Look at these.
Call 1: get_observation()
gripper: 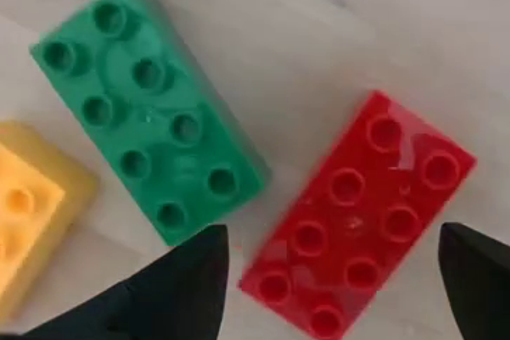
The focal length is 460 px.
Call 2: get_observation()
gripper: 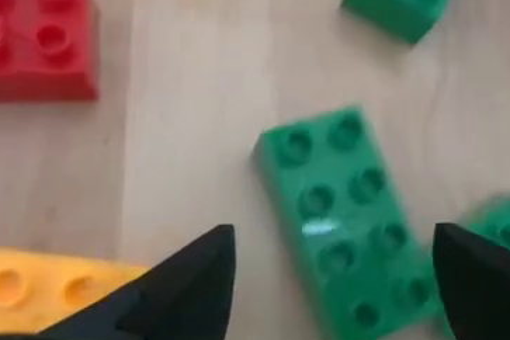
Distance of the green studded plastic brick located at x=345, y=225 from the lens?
12.3 cm
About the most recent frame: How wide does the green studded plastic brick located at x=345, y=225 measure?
3.3 cm
